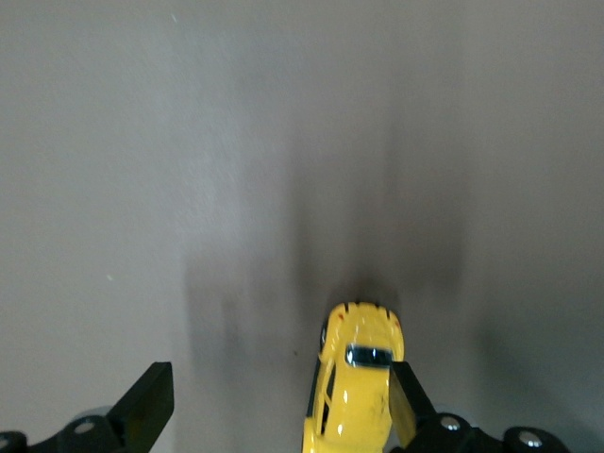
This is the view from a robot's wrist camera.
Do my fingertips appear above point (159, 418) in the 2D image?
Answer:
yes
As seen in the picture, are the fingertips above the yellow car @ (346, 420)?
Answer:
yes
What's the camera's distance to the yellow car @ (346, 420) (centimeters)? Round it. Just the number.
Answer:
18
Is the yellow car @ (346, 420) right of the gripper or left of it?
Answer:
right
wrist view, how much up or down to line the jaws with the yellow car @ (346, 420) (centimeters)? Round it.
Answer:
3 down
